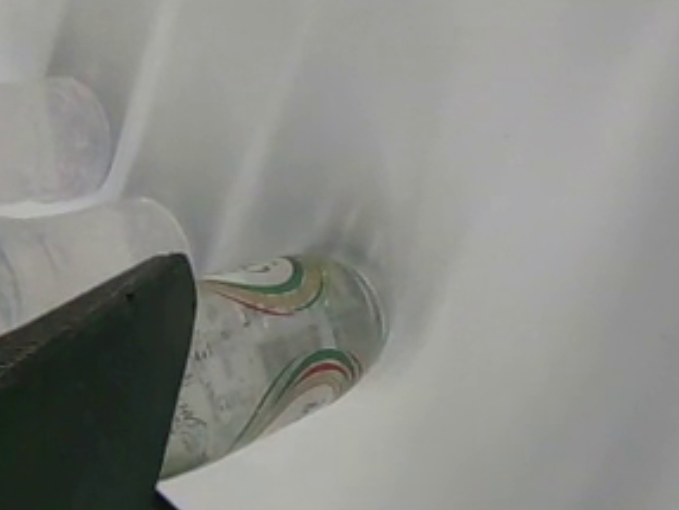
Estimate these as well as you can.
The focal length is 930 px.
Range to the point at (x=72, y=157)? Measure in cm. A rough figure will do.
Estimated at 48 centimetres.
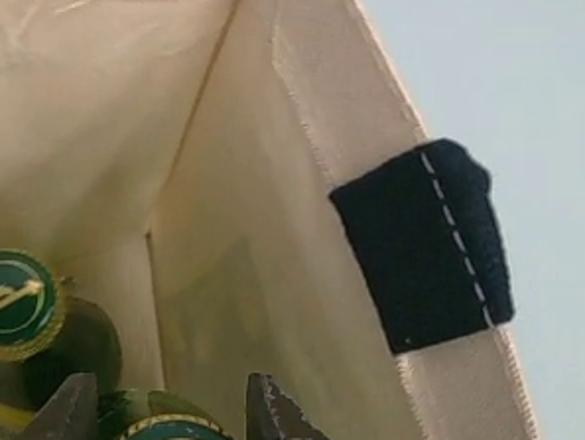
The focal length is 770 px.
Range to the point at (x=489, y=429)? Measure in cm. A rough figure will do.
Estimated at 15 centimetres.
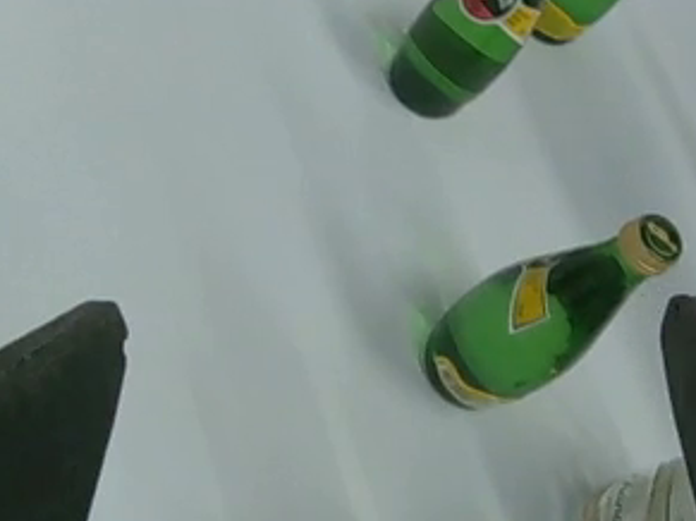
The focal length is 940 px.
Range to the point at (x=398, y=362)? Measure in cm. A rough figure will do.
Estimated at 56 centimetres.
